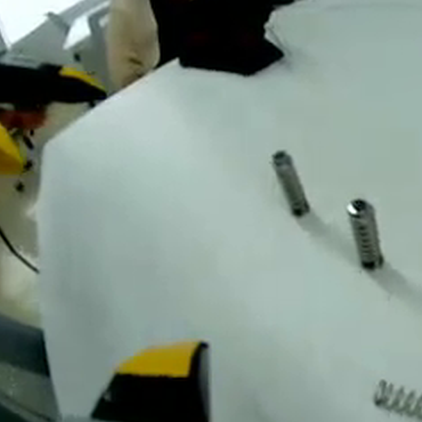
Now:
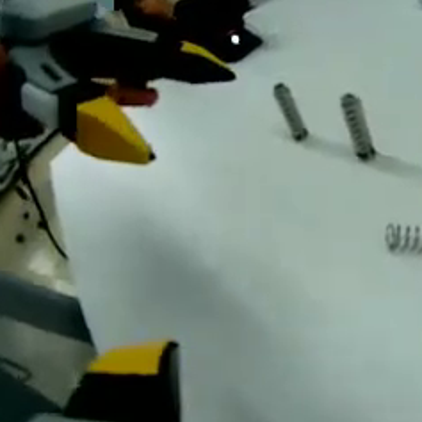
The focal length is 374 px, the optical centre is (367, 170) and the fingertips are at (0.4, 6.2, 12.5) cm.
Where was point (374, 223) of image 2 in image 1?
[366, 366]
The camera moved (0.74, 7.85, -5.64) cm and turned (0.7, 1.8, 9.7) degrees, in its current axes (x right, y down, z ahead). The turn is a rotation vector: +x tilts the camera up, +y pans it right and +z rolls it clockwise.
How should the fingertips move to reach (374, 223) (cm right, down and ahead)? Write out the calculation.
Match in image 1: (366, 366)
Lens distortion: too large to triangulate
Depth by eye ≈ 25.4 cm
Right of the camera = (x − centre x) × depth ÷ focal length = (374 − 367) × 25.4 ÷ 374 = 0.5 cm
Down from the camera = (y − centre y) × depth ÷ focal length = (223 − 170) × 25.4 ÷ 374 = 3.6 cm
From the fingertips = (right, down, depth) − fingertips = (0.5, 3.6, 25.4) − (0.4, 6.2, 12.5) = (0.1, -2.6, 12.9) cm
Would the fingertips close on that exact spot? no
